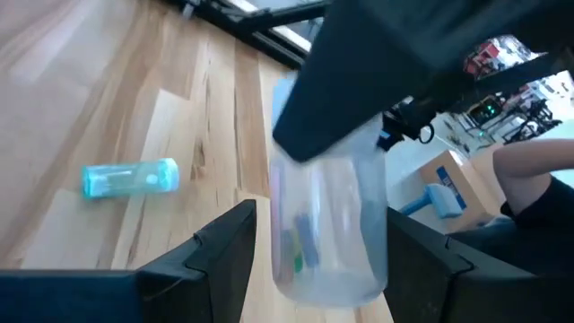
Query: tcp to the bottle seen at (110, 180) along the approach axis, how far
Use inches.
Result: Still 3.7 in.
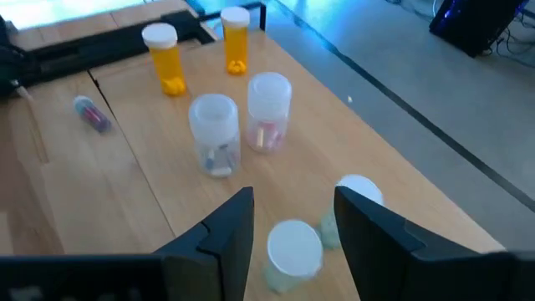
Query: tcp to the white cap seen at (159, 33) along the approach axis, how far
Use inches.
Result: Still 5.6 in.
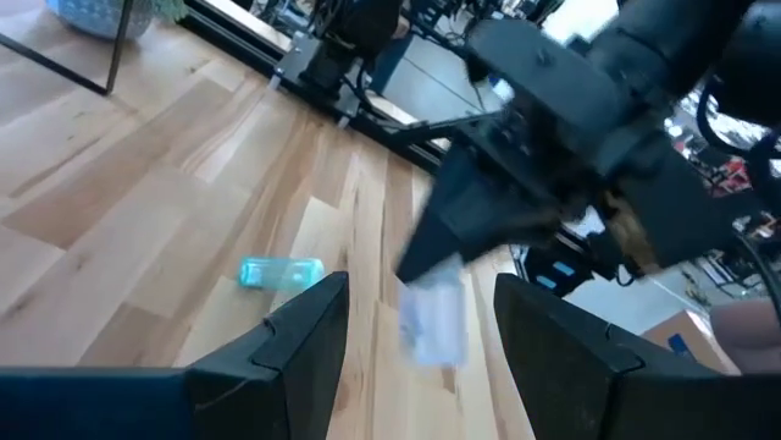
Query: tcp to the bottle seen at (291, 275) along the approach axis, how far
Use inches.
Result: Still 7.4 in.
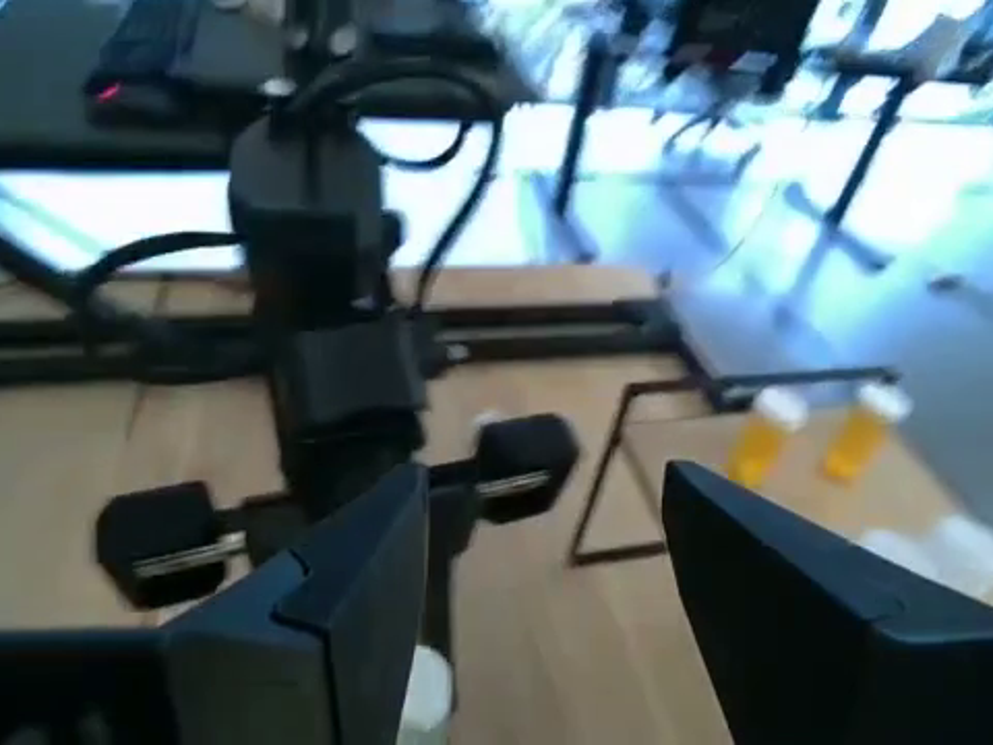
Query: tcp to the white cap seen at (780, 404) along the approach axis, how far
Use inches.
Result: Still 9.5 in.
